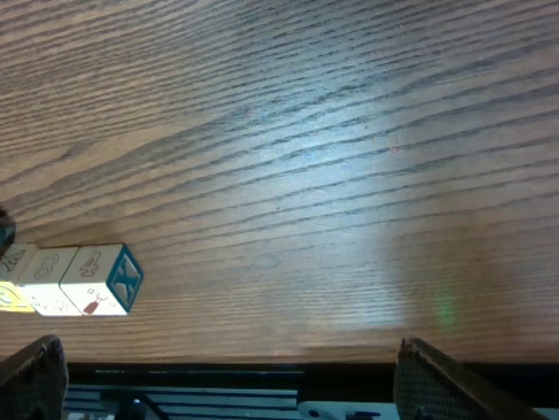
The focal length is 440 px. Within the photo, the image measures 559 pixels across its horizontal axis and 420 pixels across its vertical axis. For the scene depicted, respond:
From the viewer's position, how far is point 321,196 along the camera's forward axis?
0.204 m

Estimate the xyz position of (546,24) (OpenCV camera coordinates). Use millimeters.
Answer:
(83, -58, 145)

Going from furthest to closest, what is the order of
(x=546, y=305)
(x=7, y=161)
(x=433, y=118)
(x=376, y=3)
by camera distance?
(x=546, y=305) > (x=7, y=161) > (x=433, y=118) > (x=376, y=3)

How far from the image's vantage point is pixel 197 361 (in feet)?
1.093

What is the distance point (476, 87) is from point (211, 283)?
0.569 ft

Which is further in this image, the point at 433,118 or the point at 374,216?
the point at 374,216

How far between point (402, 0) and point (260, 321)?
0.204 m

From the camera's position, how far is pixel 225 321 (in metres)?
0.289

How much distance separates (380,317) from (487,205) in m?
0.098

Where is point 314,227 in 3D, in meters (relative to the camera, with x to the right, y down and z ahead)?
(0.016, 0.009, 0.219)

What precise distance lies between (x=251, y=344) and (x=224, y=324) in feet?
0.091

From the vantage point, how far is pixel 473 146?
0.179m

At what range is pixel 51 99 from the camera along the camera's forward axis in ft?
0.593

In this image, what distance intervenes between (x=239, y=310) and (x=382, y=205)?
0.122m

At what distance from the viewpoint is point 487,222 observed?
0.670 ft

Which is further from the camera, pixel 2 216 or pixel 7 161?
pixel 2 216

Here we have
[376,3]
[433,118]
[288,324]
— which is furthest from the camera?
[288,324]

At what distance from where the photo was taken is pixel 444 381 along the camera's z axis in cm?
7.9

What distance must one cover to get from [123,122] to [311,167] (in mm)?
85

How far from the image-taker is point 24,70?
172mm

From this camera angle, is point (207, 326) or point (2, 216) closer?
point (2, 216)

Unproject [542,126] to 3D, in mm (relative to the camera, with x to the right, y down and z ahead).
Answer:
(95, -31, 170)

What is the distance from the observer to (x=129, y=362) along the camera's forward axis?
0.352 meters
